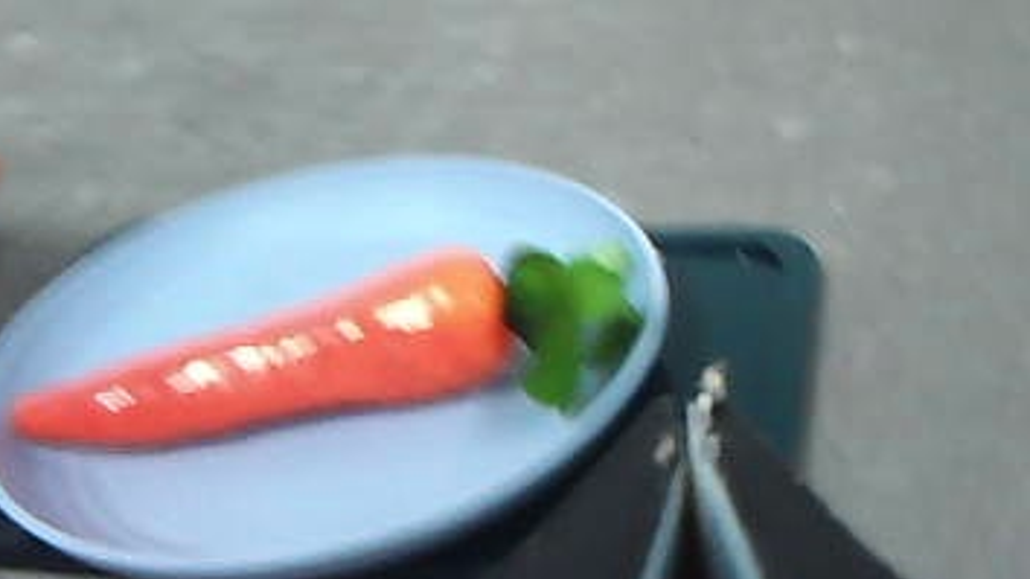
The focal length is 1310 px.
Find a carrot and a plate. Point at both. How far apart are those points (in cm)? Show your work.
Carrot: pixel (289, 350), depth ≈ 36.9 cm
Plate: pixel (289, 493), depth ≈ 35.9 cm
Difference across the image ≈ 3.8 cm
Depth difference = 36.9 - 35.9 = 1.0 cm
Straight-line distance = √(difference across the image² + depth difference²) = √(3.8² + 1.0²) = 3.9 cm
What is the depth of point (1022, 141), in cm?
50.8
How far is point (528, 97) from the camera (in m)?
0.574
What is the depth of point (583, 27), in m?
0.631
